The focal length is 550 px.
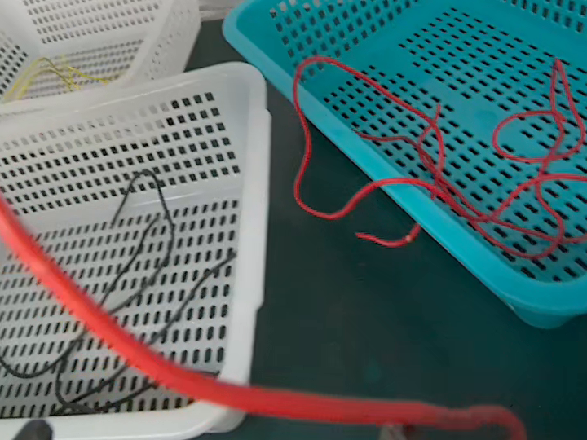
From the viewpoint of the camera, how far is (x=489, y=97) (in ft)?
1.59

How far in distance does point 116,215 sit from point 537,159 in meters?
0.35

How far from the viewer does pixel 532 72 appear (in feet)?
1.60

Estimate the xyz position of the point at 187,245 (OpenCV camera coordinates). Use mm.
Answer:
(-93, 19, 472)

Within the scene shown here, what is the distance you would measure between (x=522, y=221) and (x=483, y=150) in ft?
0.22

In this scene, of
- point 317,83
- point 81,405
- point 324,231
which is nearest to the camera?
point 81,405

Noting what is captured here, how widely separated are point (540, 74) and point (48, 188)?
17.73 inches

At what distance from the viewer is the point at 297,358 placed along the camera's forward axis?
397mm

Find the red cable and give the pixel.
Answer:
[49, 272]

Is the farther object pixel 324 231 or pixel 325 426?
pixel 324 231

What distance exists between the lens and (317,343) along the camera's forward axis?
0.40m

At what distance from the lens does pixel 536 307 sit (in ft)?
0.90

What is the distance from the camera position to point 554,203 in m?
0.42

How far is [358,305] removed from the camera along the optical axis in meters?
0.41

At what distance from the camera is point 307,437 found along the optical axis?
368 mm

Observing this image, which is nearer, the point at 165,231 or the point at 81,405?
the point at 81,405

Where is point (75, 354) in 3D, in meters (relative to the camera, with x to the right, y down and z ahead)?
(-0.175, 0.099, 0.434)

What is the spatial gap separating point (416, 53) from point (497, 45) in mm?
69
